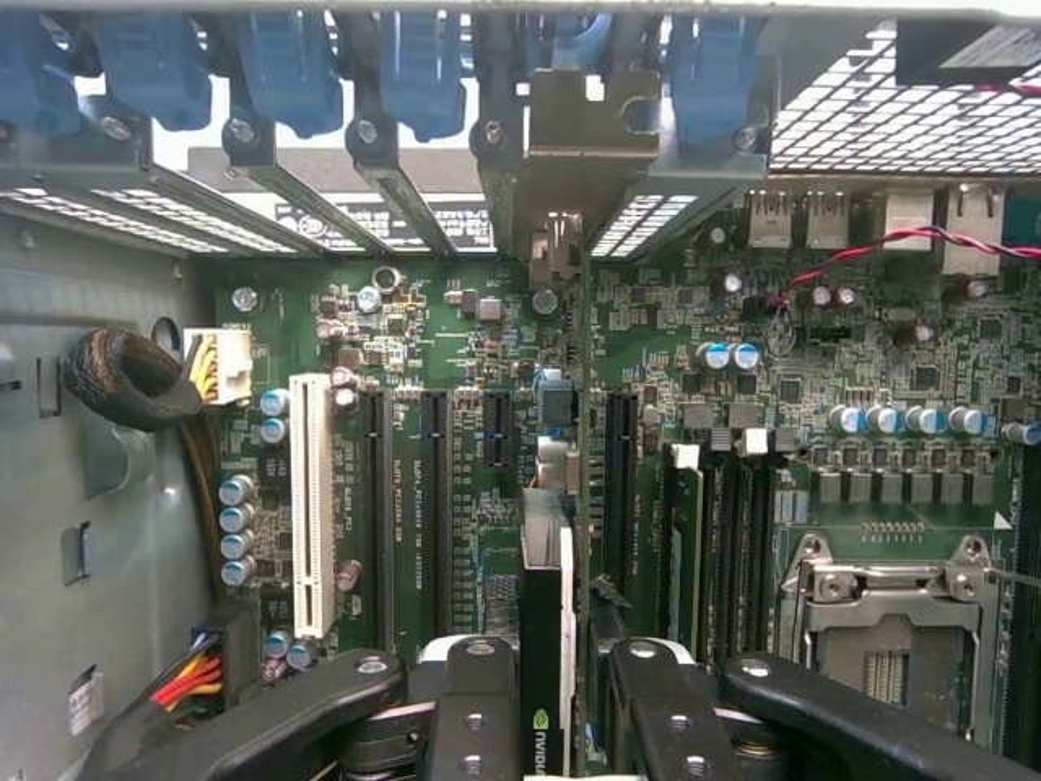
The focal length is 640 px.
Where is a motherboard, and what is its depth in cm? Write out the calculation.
Pixel: (801, 467)
Endpoints: (223, 416), (1021, 492)
Span in pixels = sqrt((1021 - 223)^2 + (492 - 416)^2) = 802 px
True span ≈ 27.4 cm
Depth = focal length * true span / span in pixels = 640 * 27.4 / 802 = 21.9 cm
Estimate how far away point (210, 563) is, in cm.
21.5
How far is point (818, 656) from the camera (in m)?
0.22
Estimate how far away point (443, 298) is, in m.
0.21
